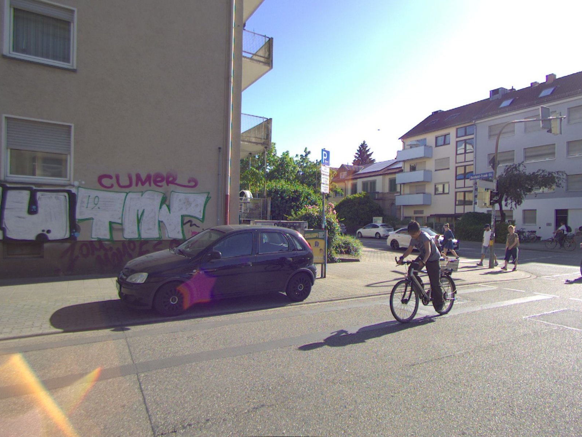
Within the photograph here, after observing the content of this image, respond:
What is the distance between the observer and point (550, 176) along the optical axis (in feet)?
107

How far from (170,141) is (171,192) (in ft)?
4.51

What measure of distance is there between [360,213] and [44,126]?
3825 cm

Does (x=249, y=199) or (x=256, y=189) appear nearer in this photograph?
(x=249, y=199)

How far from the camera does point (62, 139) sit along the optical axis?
28.8 ft

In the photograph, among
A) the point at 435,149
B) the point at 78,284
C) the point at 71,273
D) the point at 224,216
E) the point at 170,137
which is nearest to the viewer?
the point at 78,284

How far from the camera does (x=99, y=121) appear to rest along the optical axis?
912 centimetres

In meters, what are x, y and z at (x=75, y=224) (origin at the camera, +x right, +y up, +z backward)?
(-5.35, -0.13, -8.82)

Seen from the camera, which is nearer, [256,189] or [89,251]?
[89,251]

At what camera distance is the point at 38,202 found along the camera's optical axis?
845cm

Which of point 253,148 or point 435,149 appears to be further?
point 435,149

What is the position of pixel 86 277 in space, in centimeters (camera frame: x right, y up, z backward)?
(-485, -134, -839)

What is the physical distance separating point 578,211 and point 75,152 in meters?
37.2

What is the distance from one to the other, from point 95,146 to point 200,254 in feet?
16.7

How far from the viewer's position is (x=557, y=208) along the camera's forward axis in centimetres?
3237

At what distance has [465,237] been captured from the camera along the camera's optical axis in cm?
3141

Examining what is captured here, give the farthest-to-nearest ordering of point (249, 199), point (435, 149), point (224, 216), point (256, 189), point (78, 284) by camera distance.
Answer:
point (435, 149) > point (256, 189) > point (249, 199) > point (224, 216) > point (78, 284)

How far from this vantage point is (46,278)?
8140mm

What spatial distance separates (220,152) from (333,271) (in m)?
4.80

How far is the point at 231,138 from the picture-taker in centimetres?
1099

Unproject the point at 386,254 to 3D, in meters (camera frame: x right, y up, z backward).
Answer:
(4.34, -1.56, -16.45)

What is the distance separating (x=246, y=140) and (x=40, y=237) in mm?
6650

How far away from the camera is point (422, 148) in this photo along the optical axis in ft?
141
